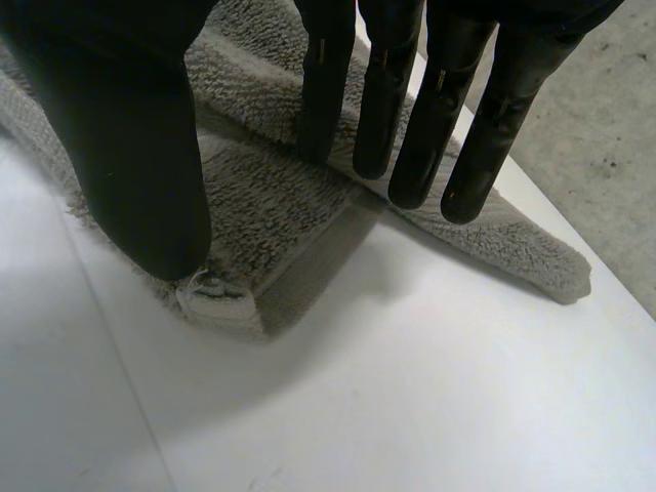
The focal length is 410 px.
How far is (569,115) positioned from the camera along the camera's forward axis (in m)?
0.489

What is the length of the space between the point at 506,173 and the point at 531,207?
53mm

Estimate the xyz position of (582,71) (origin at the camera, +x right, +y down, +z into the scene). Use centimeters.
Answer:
(30.7, -20.4, 47.5)

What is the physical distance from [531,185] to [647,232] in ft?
0.439

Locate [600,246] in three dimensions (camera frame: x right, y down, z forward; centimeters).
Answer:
(33.5, 0.5, 48.7)

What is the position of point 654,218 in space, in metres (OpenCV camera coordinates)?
(0.372, -0.027, 0.450)

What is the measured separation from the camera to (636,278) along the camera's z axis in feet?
1.537

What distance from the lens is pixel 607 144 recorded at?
1.539ft

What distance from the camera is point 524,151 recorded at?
0.527 m

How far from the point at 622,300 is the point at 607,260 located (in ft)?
0.191

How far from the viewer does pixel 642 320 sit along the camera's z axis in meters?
0.441

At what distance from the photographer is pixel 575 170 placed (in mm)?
493

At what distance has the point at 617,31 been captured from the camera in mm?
450

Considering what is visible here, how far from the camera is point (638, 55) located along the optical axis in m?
0.441

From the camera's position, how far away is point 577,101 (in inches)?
18.97
